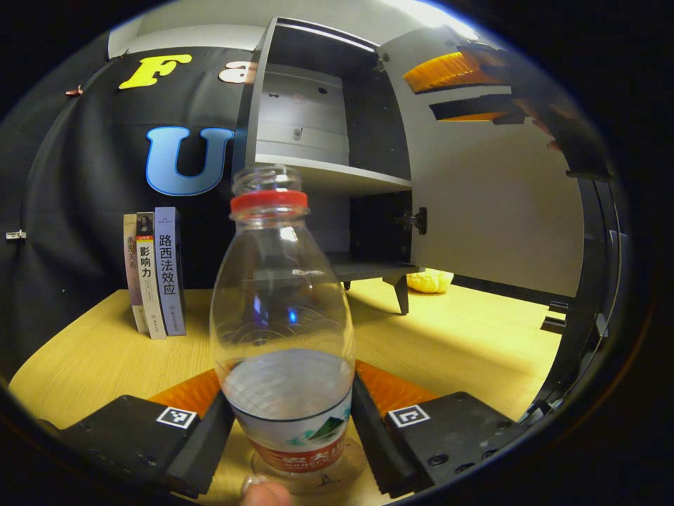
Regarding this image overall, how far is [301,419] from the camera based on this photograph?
0.07 meters

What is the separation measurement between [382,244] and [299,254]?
1.660 feet

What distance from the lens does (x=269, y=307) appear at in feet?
0.24

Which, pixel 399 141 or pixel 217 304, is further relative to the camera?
pixel 399 141

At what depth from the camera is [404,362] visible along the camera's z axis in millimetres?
316

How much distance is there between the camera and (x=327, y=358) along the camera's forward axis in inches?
3.06

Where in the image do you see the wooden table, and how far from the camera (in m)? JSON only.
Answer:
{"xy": [461, 337], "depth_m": 0.389}

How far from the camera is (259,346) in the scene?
0.07 meters

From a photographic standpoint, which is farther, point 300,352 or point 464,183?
point 464,183

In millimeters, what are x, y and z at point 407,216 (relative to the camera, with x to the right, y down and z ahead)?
(164, -94, 491)

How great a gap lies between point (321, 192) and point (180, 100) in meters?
0.70

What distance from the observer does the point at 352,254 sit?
0.62 meters

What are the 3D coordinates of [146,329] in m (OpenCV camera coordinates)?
(-0.348, 0.167, 0.285)

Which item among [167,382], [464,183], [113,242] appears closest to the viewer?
[167,382]

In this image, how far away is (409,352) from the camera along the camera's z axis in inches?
13.68

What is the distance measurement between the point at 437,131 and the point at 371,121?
0.27 m

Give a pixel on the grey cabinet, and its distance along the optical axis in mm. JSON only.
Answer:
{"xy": [328, 140], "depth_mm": 640}

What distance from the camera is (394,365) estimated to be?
1.015 ft

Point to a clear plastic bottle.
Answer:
[282,316]

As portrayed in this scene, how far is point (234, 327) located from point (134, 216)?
348 millimetres
